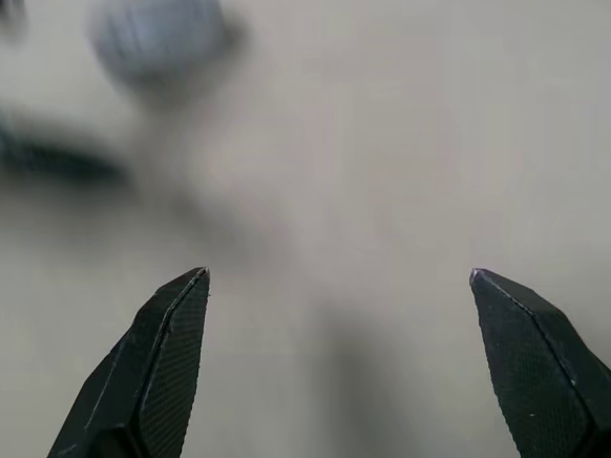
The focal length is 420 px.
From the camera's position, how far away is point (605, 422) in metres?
0.060

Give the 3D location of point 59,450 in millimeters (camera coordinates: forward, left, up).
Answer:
(57, 35, -31)

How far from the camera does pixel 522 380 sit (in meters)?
0.078

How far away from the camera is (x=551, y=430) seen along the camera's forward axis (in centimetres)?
7.0

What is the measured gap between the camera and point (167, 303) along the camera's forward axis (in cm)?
8.1

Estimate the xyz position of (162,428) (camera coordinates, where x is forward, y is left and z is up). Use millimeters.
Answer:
(67, 24, -33)

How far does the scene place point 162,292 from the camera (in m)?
0.088

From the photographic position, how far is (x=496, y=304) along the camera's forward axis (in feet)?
0.298

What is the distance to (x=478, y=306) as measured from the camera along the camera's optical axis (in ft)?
0.326

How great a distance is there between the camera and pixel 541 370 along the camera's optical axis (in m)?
0.073

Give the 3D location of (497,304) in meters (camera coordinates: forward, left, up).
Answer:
(0.090, -0.041, -0.016)

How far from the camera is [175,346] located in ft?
0.248
